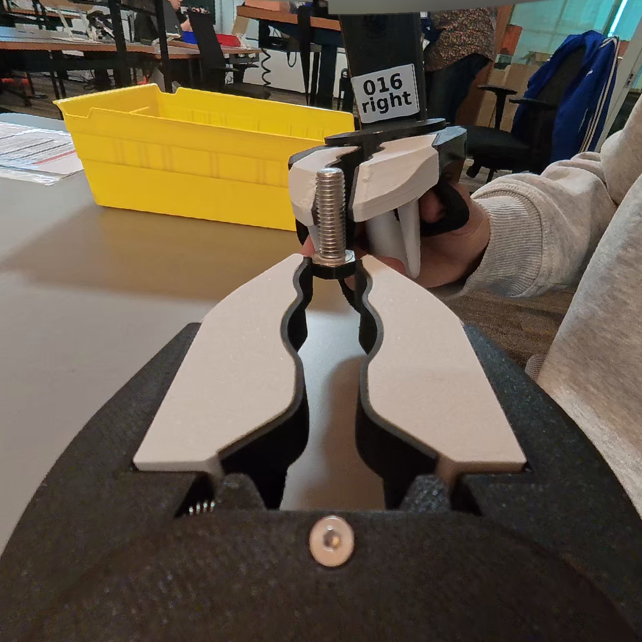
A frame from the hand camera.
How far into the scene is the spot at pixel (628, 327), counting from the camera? Approximately 7.5 in.
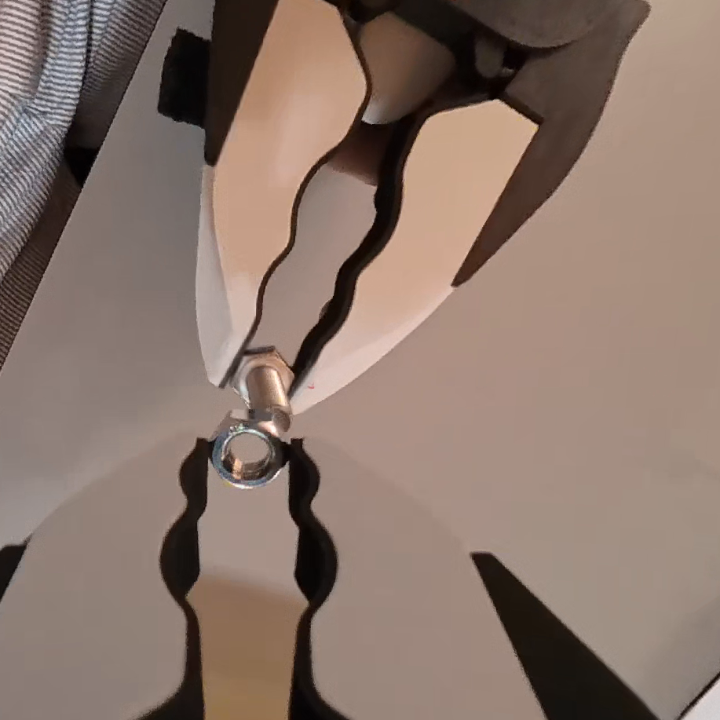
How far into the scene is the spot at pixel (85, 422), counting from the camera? Approximately 11.1 in.
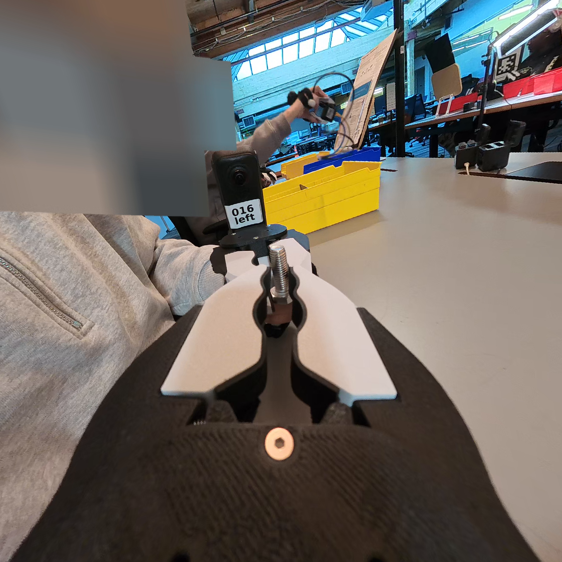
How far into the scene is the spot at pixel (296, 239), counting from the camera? Approximately 8.9 in.
